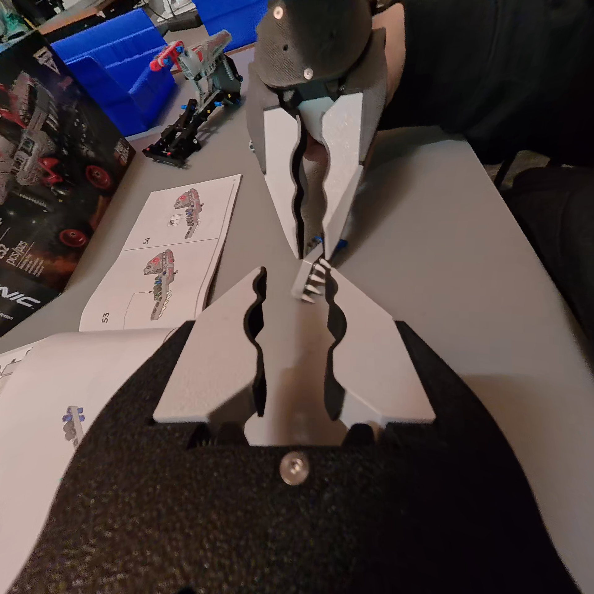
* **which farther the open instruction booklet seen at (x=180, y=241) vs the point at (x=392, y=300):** the open instruction booklet seen at (x=180, y=241)
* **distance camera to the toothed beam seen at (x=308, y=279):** 0.187 m
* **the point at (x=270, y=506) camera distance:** 0.045 m
